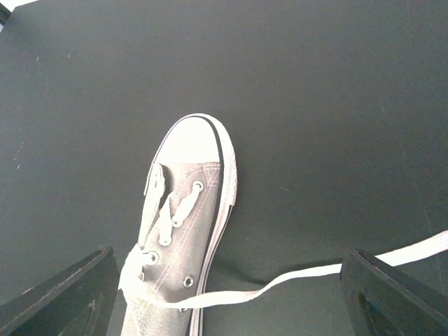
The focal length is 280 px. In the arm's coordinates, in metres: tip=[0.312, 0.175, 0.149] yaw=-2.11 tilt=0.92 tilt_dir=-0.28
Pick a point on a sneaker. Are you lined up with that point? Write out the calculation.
Sneaker: at (186, 224)
Going straight down, the gripper lands at: (284, 281)
Offset right in the picture ~ -0.066 m
Offset up in the picture ~ 0.041 m
Picture right, in the arm's axes = (cos(yaw), sin(yaw)) = (cos(-2.11), sin(-2.11)) = (-0.513, -0.858)
Picture up, in the arm's axes = (-sin(yaw), cos(yaw)) = (0.858, -0.513)
Move = offset right * picture right + offset up * picture up = -0.066 * (-0.513, -0.858) + 0.041 * (0.858, -0.513) = (0.069, 0.036) m
Goal = tip + move = (0.312, 0.175) + (0.069, 0.036) = (0.381, 0.211) m
Length of the move = sqrt(0.069**2 + 0.036**2) = 0.078 m
Lined up (within 0.02 m)? 0.078 >= 0.02, so no
